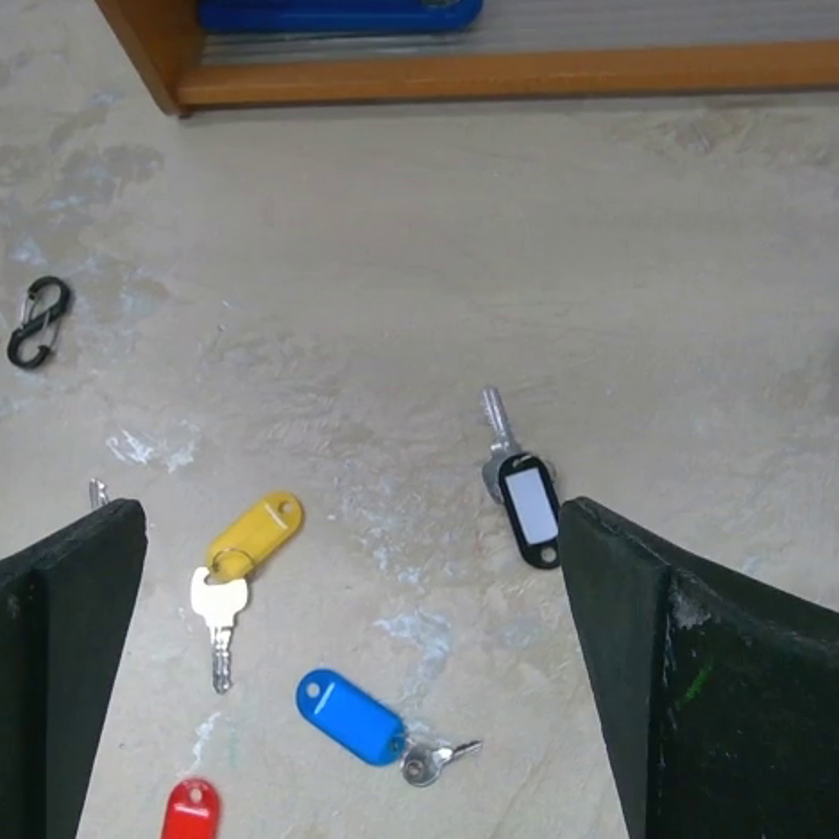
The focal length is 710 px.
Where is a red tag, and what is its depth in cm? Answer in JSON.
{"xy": [186, 823], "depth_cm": 28.2}
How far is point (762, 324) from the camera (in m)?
0.303
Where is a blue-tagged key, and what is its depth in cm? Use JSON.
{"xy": [347, 712], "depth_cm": 28.3}
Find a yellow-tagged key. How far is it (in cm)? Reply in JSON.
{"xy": [254, 537], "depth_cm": 30.8}
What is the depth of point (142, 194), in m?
0.376
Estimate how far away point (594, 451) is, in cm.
30.0
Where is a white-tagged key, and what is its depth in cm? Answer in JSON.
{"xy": [525, 496], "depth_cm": 29.2}
